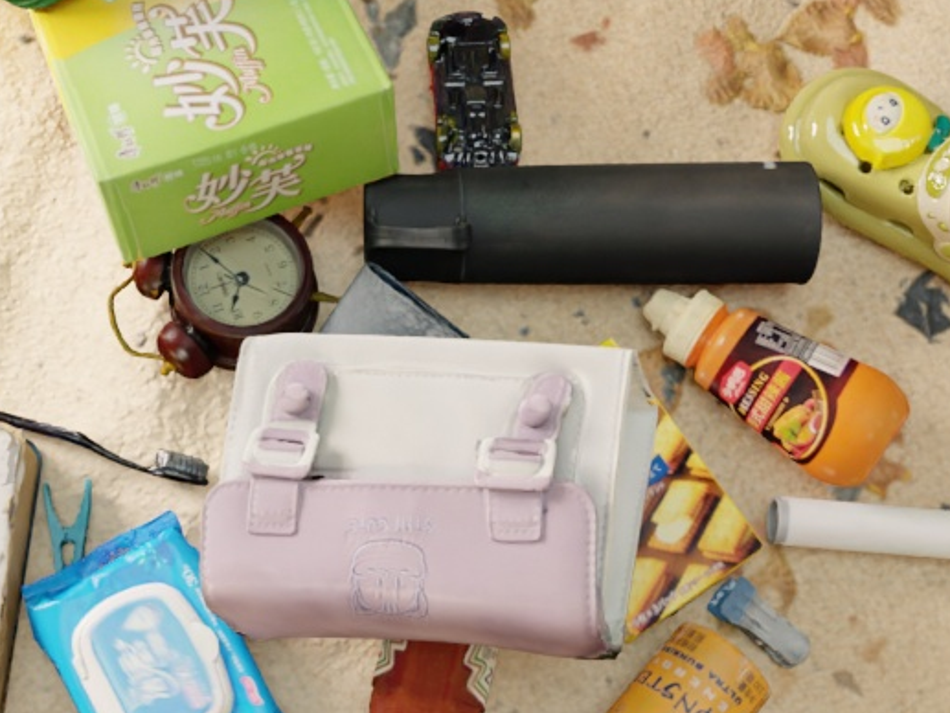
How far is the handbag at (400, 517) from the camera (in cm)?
80.7
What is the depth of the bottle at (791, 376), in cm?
90.5
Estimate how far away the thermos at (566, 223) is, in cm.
90.6
